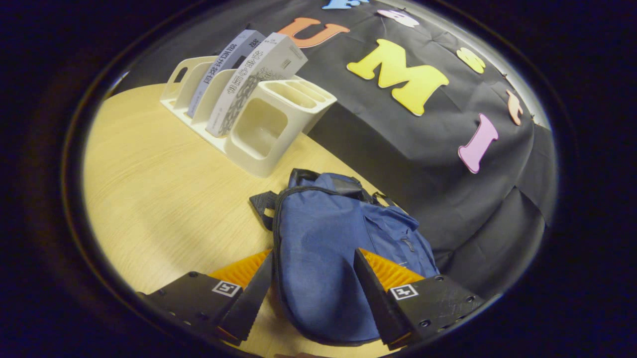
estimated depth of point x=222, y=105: 233 mm
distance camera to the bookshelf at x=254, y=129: 245 mm
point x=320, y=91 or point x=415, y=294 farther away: point x=320, y=91
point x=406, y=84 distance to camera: 416 mm
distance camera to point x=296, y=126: 222 mm
